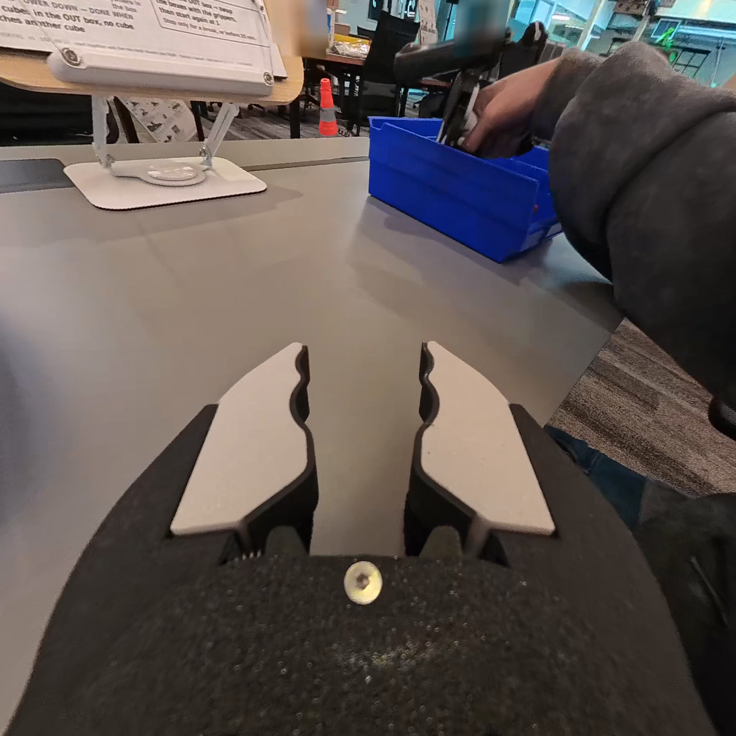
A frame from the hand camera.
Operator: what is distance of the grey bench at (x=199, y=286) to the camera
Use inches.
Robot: 11.4in.
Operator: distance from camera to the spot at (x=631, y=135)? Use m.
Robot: 0.269m.
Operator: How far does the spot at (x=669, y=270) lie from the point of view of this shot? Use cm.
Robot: 26.2cm.
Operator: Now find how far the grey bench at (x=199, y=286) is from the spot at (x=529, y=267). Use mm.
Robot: 405mm.
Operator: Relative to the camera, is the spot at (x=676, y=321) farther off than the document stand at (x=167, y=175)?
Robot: No.
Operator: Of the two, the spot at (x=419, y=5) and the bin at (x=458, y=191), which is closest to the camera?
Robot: The bin at (x=458, y=191).
